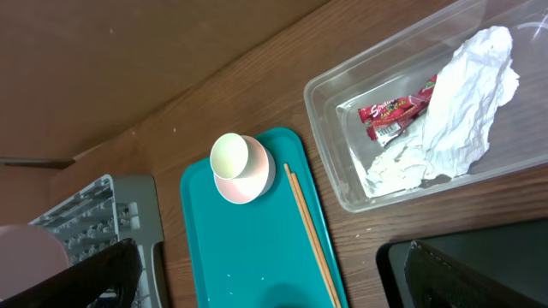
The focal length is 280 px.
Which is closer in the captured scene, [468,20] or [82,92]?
[468,20]

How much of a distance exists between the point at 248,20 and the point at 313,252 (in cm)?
42.0

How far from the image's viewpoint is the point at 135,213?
0.615 meters

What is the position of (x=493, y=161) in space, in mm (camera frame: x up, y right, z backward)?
(-11, 283, -351)

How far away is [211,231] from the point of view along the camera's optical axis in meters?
0.571

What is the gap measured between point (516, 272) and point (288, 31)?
0.504 m

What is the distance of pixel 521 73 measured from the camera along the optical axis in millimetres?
347

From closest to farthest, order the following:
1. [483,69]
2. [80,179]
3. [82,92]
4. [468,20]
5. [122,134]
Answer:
[483,69] → [468,20] → [82,92] → [122,134] → [80,179]

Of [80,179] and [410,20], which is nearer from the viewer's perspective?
[410,20]

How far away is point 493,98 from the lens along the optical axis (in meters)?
0.323

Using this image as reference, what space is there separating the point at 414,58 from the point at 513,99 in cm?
13.1

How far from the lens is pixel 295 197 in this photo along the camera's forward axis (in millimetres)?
479

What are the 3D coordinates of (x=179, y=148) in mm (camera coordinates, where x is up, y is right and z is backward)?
(10, -217, -654)

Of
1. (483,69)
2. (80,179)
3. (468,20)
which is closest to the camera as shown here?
(483,69)

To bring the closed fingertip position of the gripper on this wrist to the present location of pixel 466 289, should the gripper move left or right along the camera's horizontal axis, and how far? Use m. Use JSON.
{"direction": "right", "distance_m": 0.047}

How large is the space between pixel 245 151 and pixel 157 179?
1.125 ft

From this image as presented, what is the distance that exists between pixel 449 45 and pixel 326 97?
0.593ft

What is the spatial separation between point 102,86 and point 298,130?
0.421 m

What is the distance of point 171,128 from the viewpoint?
67.6 centimetres

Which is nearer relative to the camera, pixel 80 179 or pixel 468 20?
pixel 468 20

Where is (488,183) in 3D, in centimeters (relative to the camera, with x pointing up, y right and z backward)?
(-4.0, 27.7, -35.2)

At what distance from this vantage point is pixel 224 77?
1.996 feet

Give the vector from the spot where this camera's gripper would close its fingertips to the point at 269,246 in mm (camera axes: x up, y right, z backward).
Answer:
(-134, -4, -403)

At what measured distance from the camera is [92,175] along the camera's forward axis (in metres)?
0.838

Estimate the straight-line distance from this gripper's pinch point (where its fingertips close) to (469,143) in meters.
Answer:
0.332

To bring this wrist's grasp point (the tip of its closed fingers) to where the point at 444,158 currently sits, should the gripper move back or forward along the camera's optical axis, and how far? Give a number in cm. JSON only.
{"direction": "forward", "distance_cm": 23.9}

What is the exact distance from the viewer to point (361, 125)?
440 mm
